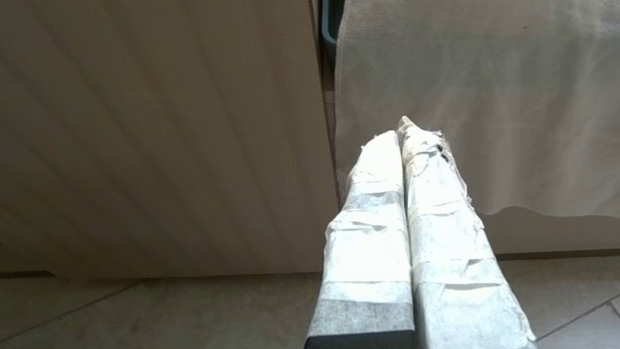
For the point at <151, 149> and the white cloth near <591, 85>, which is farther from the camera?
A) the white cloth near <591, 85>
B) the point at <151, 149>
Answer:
B
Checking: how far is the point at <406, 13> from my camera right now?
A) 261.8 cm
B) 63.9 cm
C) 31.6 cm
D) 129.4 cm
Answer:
C
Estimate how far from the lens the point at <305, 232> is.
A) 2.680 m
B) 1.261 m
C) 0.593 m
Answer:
C
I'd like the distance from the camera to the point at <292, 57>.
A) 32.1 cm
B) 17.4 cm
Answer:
A
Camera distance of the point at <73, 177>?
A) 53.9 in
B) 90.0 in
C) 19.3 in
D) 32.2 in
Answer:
C
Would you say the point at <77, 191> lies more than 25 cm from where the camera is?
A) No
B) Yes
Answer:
B
